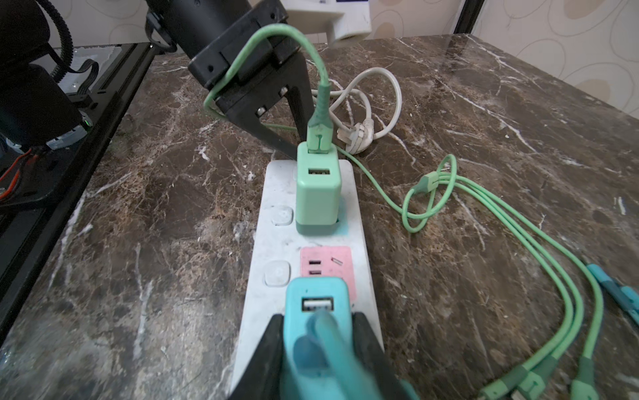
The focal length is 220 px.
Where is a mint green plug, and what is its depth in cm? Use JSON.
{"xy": [318, 165], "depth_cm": 13.1}
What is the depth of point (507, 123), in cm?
30.6
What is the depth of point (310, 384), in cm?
7.1
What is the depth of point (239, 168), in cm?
24.2
